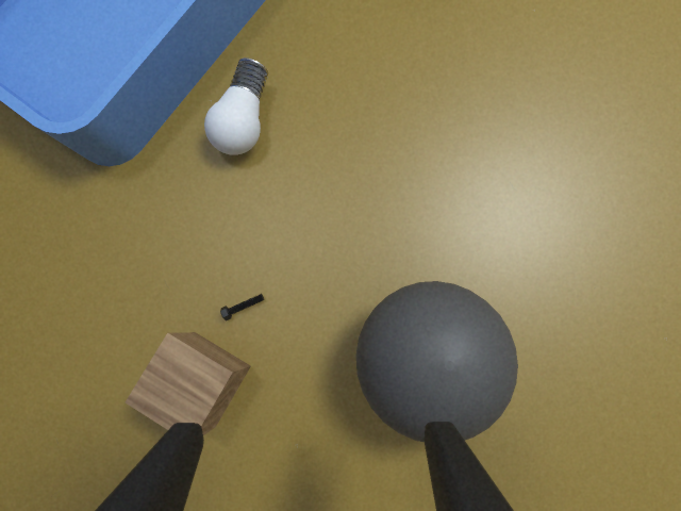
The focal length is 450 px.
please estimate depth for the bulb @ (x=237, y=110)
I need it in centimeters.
Roughly 22.0 cm.
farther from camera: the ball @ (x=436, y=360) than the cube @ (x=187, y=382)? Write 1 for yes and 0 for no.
0
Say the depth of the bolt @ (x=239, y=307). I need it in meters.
Roughly 0.227 m.
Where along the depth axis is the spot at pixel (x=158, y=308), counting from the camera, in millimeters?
Roughly 233 mm.
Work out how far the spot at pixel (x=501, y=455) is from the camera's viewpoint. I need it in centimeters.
Roughly 21.5 cm.
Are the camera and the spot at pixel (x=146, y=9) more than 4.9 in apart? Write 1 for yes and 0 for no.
1
